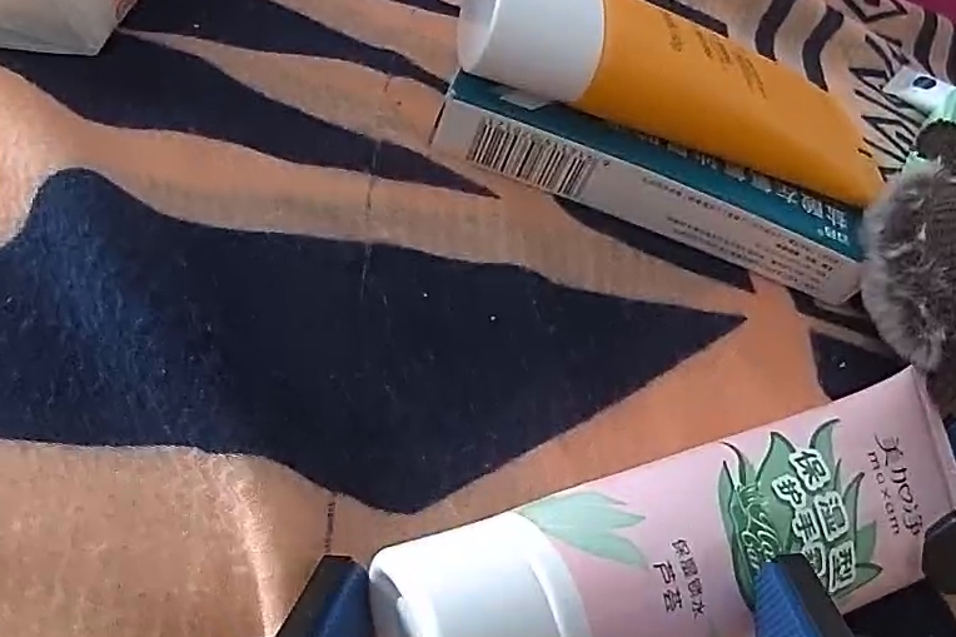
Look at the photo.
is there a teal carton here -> yes
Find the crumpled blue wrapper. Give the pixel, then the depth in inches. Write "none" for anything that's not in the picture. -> none
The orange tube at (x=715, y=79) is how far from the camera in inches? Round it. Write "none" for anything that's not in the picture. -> 7 inches
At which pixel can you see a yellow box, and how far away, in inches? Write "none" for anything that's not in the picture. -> none
